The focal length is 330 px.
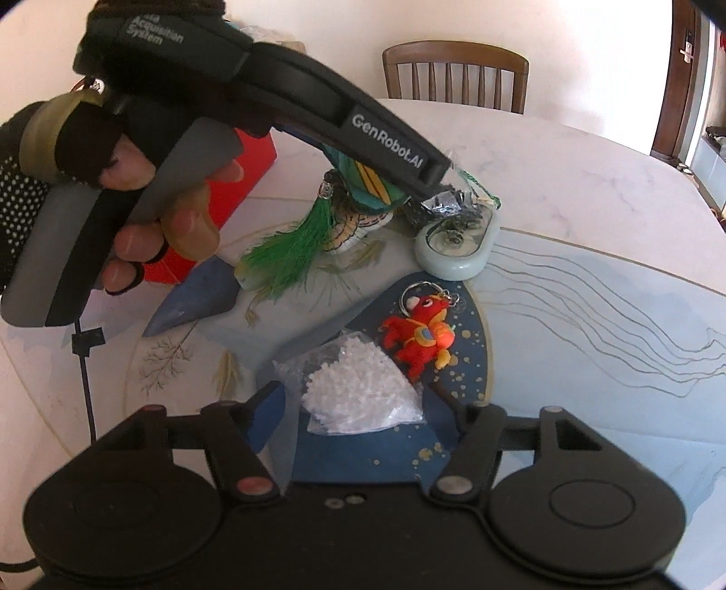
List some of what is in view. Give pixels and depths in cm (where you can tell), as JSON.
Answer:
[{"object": "bead bag", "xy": [358, 394]}, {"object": "tassel", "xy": [291, 244], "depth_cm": 23.2}]

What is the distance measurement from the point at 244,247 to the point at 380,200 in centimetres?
14.0

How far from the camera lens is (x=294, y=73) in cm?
8.0

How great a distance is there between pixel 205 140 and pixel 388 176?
71mm

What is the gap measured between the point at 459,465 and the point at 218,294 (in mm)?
220

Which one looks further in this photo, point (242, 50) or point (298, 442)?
point (298, 442)

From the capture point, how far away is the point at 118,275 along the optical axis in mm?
122

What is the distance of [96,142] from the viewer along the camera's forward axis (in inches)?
2.84

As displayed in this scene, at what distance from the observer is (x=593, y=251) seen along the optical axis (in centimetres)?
21.6

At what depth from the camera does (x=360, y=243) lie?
0.251m

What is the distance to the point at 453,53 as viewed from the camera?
2.525ft

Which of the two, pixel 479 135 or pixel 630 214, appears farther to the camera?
pixel 479 135

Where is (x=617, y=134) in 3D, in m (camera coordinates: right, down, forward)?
(0.903, -0.606, 0.783)

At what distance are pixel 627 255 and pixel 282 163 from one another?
0.365 metres

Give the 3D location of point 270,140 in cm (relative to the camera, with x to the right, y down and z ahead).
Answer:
(-9.7, -19.2, 34.2)

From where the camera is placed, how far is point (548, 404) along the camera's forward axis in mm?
155

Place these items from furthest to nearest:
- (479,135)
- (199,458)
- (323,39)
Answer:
(323,39)
(479,135)
(199,458)

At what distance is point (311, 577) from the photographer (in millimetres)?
36
